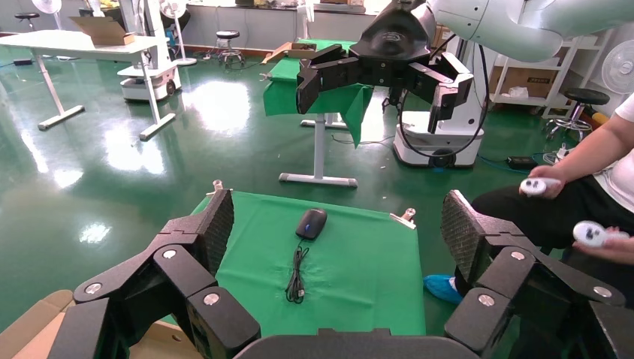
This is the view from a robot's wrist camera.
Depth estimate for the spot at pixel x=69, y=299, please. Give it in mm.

639 millimetres

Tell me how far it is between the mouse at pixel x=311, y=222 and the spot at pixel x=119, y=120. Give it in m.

3.305 metres

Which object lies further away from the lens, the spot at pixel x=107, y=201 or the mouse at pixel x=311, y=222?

The spot at pixel x=107, y=201

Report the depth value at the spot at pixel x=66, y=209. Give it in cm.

215.9 centimetres

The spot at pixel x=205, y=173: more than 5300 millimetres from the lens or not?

No

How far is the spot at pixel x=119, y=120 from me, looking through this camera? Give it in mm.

3359 millimetres

